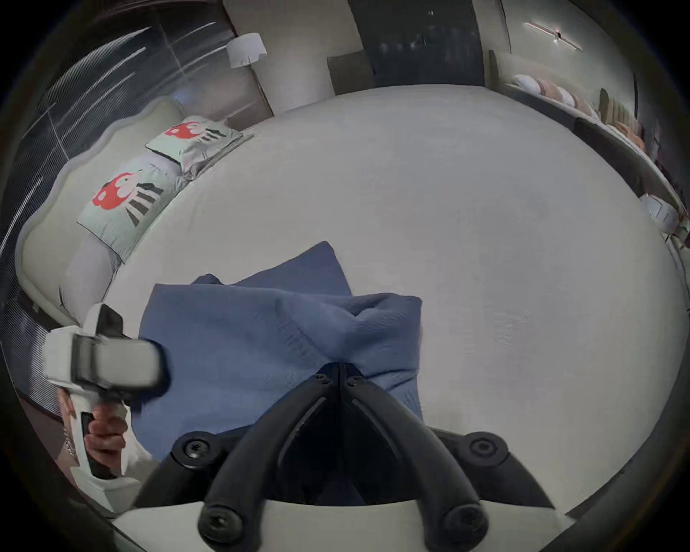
<question>What's the range from the camera to pixel 277,143?
[A] 0.220 m
[B] 0.455 m</question>
<answer>B</answer>
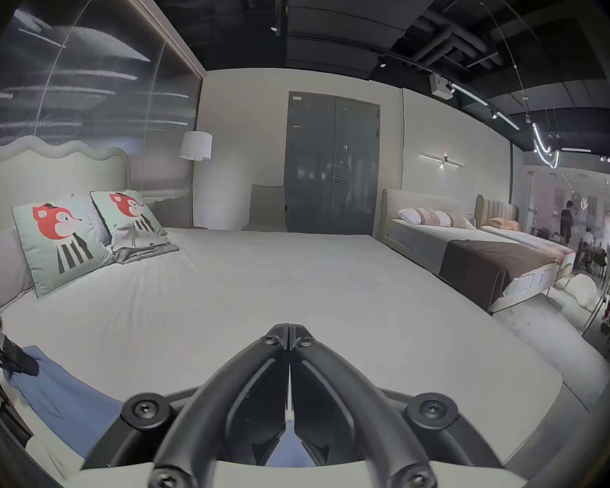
<question>What's the range from the camera to pixel 336,82?
[A] 3.868 m
[B] 1.050 m
[C] 2.504 m
[D] 1.622 m</question>
<answer>C</answer>
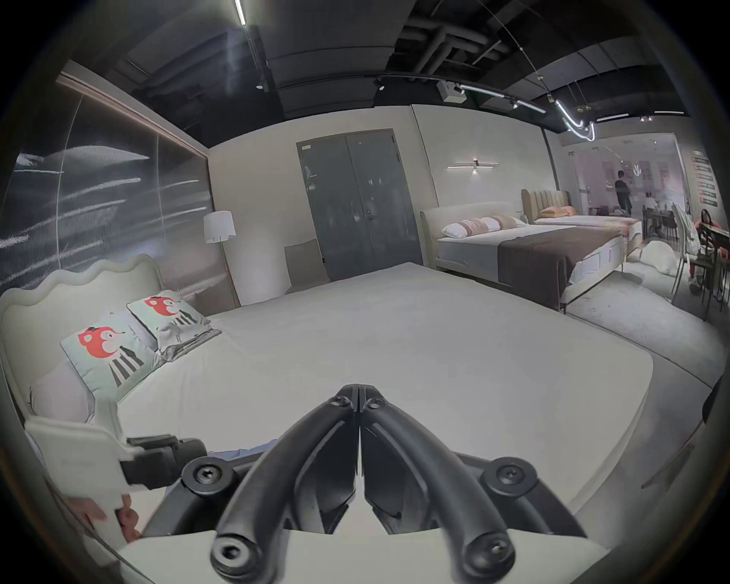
<question>What's the range from the camera to pixel 391,359?
[A] 0.222 m
[B] 0.107 m
[C] 0.459 m</question>
<answer>C</answer>
